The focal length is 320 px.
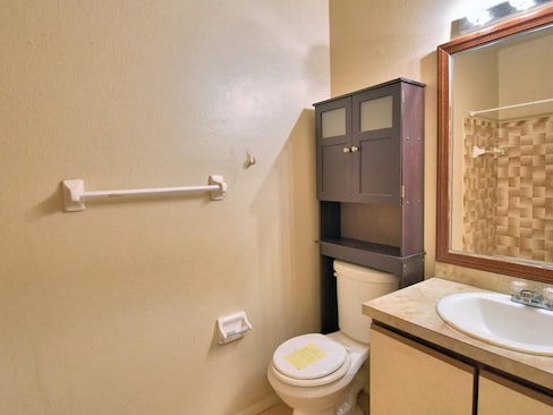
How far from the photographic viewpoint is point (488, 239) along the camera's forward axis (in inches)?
52.8

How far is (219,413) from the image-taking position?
1607mm

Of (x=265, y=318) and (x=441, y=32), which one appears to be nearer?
(x=441, y=32)

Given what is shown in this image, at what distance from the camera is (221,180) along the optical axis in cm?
152

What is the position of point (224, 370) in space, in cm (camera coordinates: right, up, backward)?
(-26, -81, -161)

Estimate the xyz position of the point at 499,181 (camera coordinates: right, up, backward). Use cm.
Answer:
(94, 11, -132)

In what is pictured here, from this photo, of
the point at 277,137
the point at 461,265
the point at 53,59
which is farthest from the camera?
the point at 277,137

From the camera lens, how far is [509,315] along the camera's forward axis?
3.82 feet

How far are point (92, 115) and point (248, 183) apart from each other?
0.74m

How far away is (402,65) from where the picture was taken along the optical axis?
156 cm

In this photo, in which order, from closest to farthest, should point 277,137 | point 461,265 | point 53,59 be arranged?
point 53,59, point 461,265, point 277,137

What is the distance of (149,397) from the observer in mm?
1422

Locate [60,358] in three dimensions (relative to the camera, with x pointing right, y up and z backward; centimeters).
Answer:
(-83, -58, -124)

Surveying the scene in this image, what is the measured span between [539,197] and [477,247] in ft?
1.00

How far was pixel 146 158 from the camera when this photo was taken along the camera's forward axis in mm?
1354

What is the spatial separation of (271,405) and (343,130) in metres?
1.56

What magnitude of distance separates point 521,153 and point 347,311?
107 cm

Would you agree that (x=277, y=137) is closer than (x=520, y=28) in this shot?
No

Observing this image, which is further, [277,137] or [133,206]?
[277,137]

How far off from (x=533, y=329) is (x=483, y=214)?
0.47m

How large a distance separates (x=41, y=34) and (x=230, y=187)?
926 millimetres

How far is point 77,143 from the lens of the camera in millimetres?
1217

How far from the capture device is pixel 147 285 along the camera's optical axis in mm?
1390
